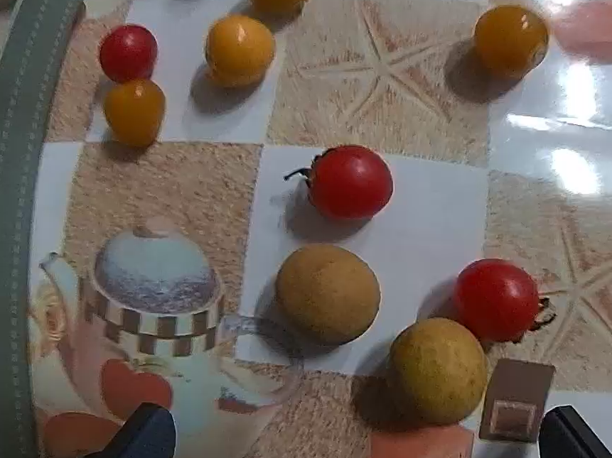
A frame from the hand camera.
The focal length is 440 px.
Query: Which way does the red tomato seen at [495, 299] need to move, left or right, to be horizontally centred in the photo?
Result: left
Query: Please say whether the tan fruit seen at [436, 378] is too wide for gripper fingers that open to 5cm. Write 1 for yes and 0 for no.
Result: 0
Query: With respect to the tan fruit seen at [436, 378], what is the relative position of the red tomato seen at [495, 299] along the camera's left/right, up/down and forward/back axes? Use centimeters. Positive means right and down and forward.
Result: 1.5, -1.8, 0.4
